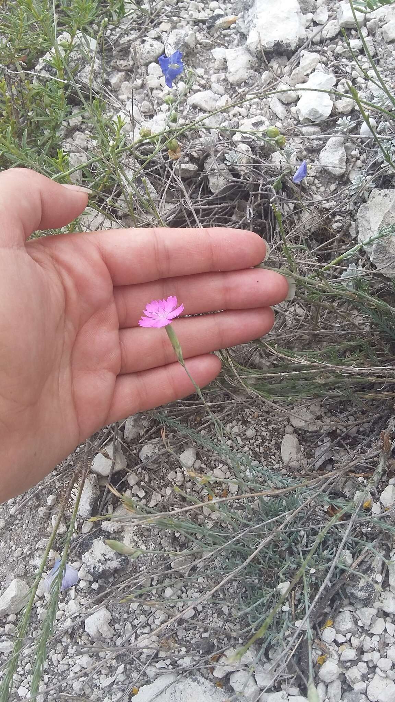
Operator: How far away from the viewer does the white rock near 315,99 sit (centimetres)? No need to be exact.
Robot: Roughly 38 cm from the viewpoint.
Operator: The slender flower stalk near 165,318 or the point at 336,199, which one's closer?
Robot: The closer one is the slender flower stalk near 165,318.
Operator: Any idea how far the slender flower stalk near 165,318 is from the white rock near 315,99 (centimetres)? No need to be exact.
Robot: Around 17 cm, point to point.
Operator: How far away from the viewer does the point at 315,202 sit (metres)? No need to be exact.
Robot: 0.37 m, roughly.
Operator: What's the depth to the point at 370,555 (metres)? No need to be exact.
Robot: 0.31 m from the camera.
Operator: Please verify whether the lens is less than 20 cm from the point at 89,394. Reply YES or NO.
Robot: NO.
